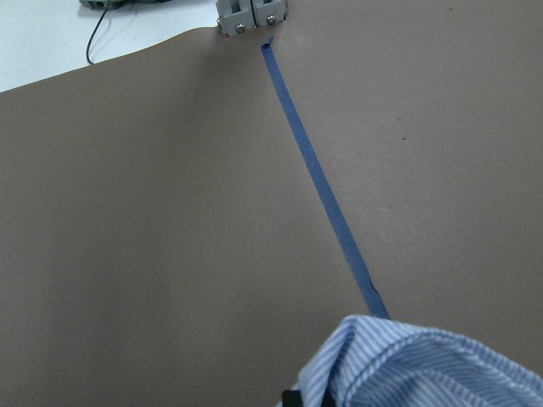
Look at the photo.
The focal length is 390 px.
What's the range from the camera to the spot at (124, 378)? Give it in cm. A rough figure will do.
24

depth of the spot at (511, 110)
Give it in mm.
306

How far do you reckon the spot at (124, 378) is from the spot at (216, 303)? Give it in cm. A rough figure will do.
7

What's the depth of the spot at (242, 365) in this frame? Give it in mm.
230

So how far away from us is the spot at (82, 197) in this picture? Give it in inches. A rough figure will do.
13

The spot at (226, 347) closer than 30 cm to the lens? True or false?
true

